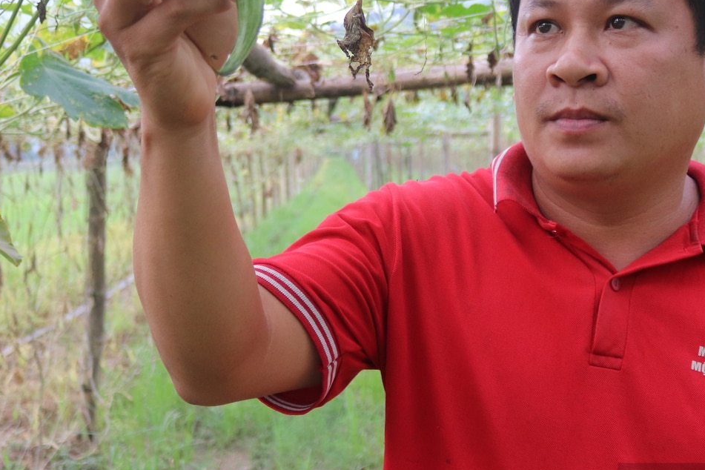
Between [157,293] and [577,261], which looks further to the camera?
[577,261]

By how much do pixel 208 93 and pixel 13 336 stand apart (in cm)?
454

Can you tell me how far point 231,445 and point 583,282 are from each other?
13.7 feet

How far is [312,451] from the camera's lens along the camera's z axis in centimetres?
489

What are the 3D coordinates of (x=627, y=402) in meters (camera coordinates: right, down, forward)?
(0.39, 0.24, 1.28)

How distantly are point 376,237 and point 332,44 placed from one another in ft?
9.02

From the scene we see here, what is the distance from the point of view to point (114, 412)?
205 inches

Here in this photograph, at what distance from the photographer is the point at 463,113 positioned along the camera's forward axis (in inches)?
431

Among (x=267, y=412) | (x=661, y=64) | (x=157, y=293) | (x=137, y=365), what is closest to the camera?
(x=157, y=293)

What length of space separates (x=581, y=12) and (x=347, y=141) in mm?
15538

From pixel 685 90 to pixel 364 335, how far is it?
1.98ft

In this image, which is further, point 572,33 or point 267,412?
point 267,412

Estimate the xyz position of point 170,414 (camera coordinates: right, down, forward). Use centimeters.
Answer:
(-97, 95, 512)

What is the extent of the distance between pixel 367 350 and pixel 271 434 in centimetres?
401

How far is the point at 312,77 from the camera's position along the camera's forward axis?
3.28 meters

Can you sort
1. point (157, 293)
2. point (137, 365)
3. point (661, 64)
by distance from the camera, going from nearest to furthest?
point (157, 293), point (661, 64), point (137, 365)

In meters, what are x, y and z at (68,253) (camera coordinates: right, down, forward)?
(-1.80, 0.10, 6.05)

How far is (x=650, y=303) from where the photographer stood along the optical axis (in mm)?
1342

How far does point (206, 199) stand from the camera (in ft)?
3.01

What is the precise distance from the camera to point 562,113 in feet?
4.22

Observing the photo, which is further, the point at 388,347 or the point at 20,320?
the point at 20,320

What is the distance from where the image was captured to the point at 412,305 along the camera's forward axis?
1400 millimetres

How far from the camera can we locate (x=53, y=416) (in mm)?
5388
